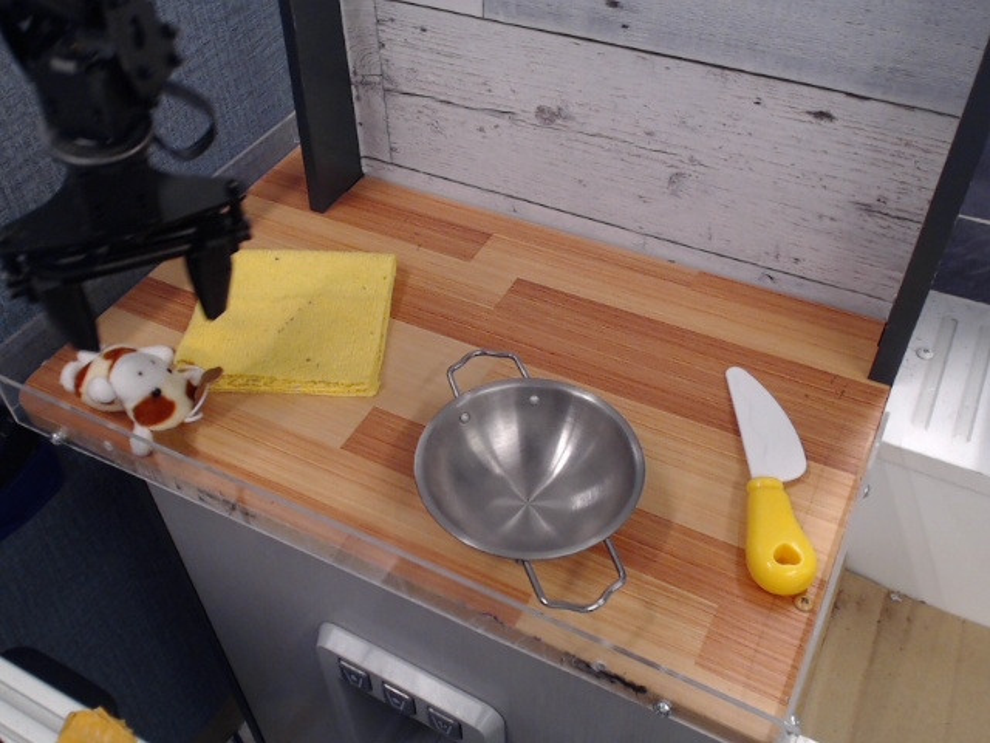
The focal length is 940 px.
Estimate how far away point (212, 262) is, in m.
0.410
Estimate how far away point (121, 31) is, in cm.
30.6
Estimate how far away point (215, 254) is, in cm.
40.7
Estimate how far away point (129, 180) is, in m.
0.361
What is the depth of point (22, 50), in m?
0.325
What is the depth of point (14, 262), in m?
0.377
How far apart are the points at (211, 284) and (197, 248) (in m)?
0.022
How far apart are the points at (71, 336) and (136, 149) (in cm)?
10.4
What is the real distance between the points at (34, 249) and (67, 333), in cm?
4.6
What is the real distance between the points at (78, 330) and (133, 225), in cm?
5.9
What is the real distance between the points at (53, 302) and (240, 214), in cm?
8.5
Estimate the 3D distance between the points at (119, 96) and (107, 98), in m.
0.007
